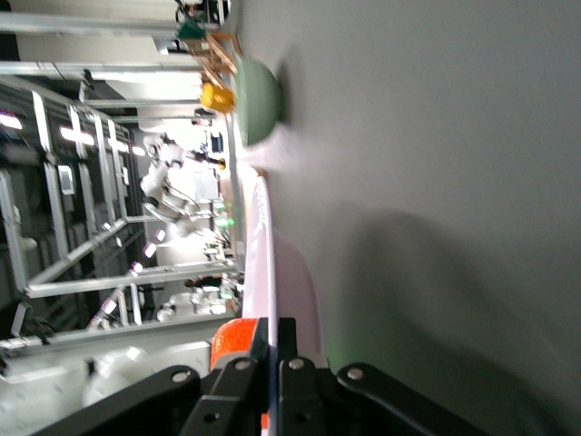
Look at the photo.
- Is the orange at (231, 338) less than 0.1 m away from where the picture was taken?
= No.
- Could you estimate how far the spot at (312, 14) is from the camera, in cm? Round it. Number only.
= 33
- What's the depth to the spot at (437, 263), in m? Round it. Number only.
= 0.17
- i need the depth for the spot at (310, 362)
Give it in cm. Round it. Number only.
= 12
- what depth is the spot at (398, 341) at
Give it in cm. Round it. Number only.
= 22
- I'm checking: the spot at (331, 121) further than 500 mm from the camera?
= No.
